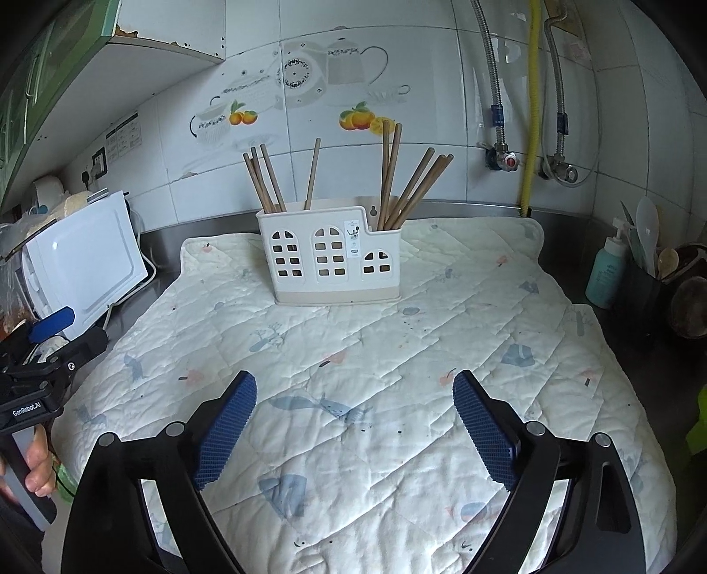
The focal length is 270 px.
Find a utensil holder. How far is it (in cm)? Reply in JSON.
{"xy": [325, 256], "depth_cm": 36.0}
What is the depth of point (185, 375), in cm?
28.4
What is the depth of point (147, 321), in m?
0.392
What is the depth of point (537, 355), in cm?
26.3
